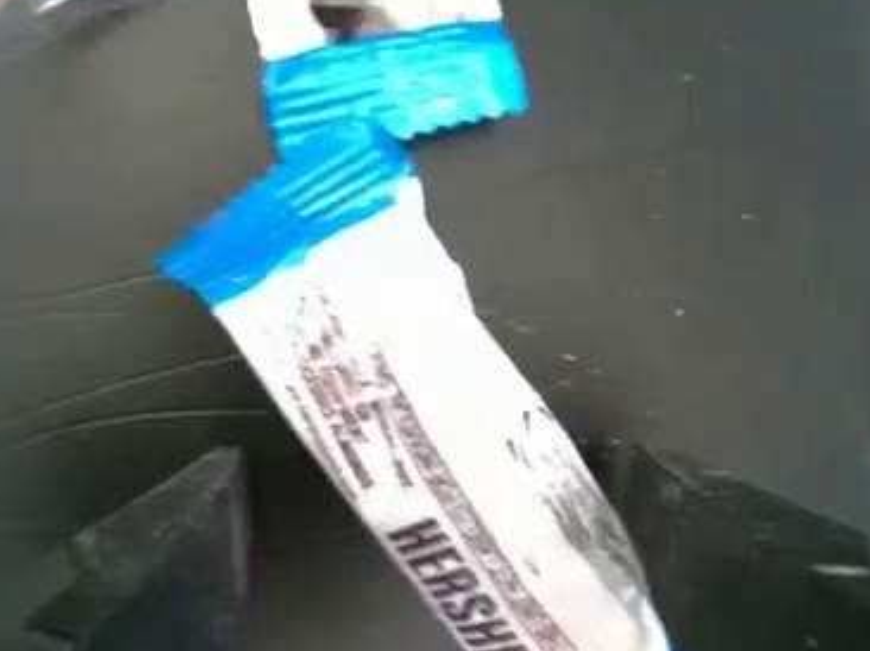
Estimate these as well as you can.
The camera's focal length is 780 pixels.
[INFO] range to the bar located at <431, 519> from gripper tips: 1.0 centimeters
